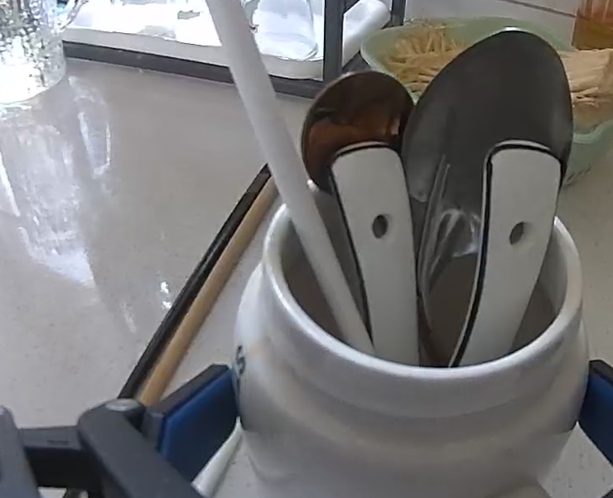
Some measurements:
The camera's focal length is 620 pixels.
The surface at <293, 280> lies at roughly 124 millimetres from the camera.
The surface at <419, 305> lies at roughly 131 millimetres from the camera.
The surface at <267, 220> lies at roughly 326 millimetres from the camera.
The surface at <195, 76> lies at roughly 446 millimetres from the camera.
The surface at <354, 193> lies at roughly 126 millimetres from the camera.
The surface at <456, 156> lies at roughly 121 millimetres from the camera.
